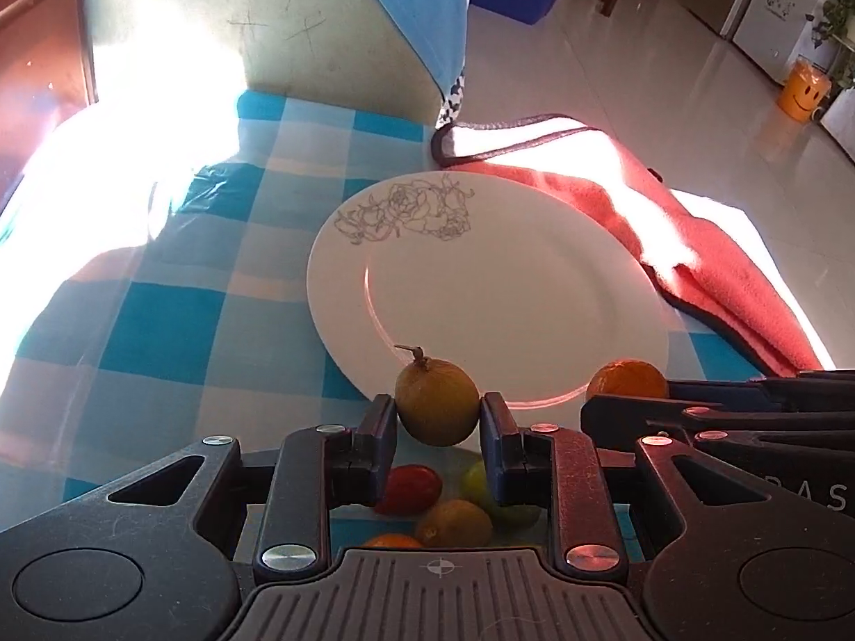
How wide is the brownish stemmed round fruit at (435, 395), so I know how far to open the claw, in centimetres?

2.5 centimetres

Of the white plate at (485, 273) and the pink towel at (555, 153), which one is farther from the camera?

The pink towel

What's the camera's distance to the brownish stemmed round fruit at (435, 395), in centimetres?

14.8 centimetres

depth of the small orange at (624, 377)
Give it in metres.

0.183 metres

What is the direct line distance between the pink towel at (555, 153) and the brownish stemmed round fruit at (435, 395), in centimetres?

28.1 centimetres

